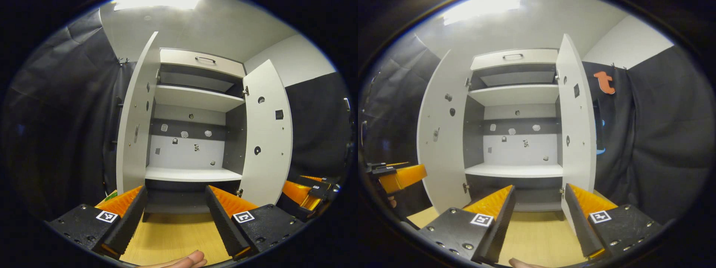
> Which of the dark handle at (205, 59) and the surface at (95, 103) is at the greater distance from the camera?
the surface at (95, 103)
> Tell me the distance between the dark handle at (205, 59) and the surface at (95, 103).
~82.1 cm
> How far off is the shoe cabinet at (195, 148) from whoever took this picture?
~77.0 cm
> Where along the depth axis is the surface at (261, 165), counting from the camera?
~37.8 cm
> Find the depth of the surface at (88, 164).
~65.7 cm
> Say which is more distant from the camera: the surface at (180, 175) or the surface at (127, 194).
the surface at (180, 175)
